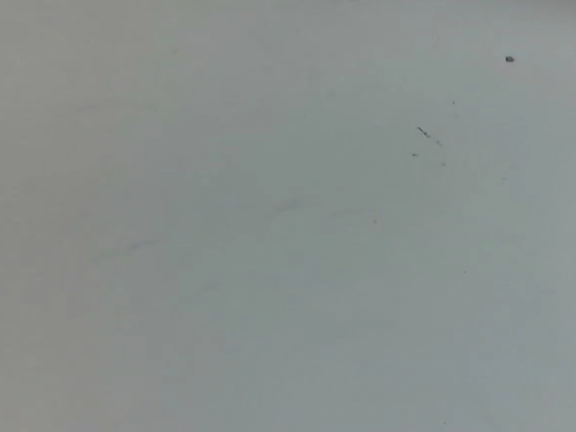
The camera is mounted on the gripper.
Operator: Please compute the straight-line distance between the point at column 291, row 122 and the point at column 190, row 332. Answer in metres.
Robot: 0.113 m
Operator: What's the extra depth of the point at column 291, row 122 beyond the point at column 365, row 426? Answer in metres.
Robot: 0.060 m
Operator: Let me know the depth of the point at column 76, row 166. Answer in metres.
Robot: 0.429 m
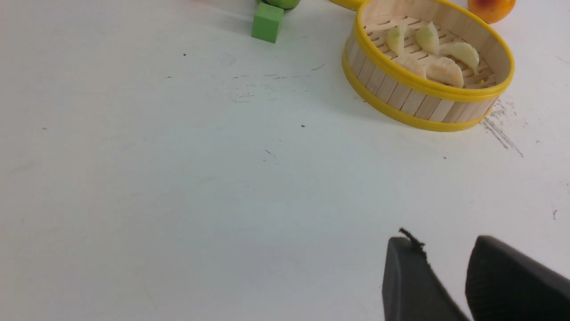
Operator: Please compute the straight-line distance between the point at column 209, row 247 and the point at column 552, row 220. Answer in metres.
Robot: 0.389 m
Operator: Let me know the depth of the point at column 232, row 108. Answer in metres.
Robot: 0.476 m
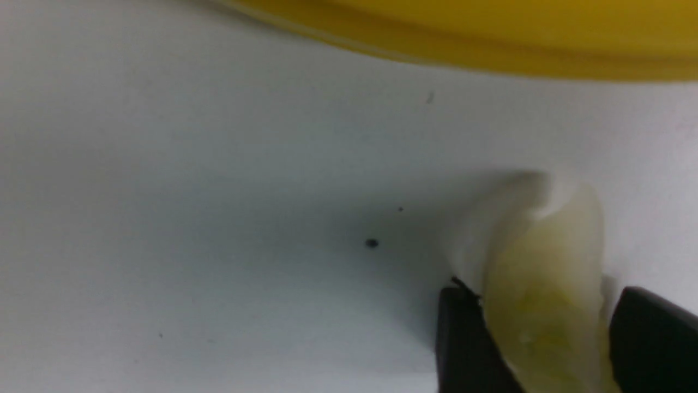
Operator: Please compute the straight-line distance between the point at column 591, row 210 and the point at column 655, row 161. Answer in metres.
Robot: 0.019 m
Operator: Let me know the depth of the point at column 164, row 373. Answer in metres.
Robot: 0.127 m
